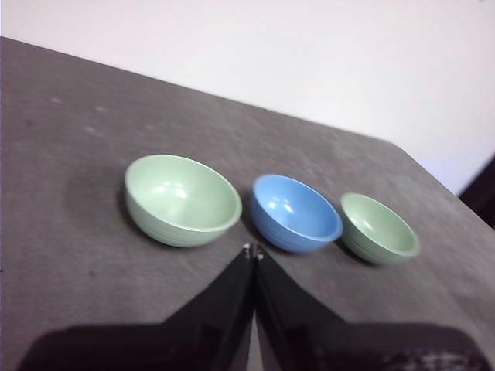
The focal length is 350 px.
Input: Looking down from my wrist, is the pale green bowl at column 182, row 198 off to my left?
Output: Yes
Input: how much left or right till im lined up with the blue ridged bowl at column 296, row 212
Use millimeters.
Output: right by 67
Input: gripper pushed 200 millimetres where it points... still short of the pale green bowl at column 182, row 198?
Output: Yes
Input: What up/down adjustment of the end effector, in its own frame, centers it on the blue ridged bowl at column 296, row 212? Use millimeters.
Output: down by 157
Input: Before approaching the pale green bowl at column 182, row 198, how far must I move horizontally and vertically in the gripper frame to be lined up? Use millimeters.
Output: left by 93 and down by 104
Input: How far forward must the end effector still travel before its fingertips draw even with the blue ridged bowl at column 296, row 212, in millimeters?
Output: 378
